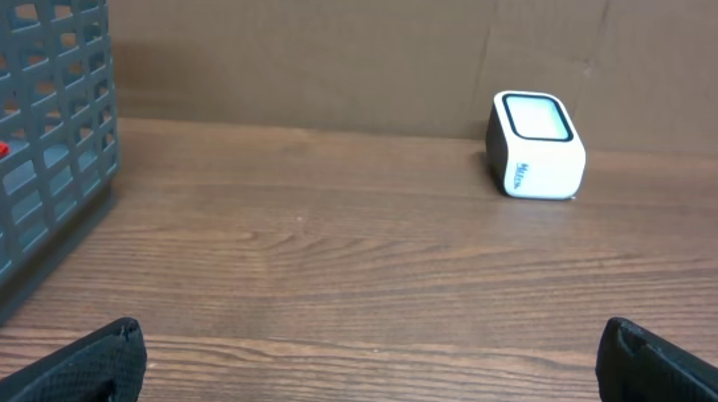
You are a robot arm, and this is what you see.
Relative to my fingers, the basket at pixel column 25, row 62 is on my left.
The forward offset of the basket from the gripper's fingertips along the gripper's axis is 0.210 m.
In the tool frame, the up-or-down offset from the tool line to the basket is 0.026 m up.
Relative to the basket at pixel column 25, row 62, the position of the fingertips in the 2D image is lower.
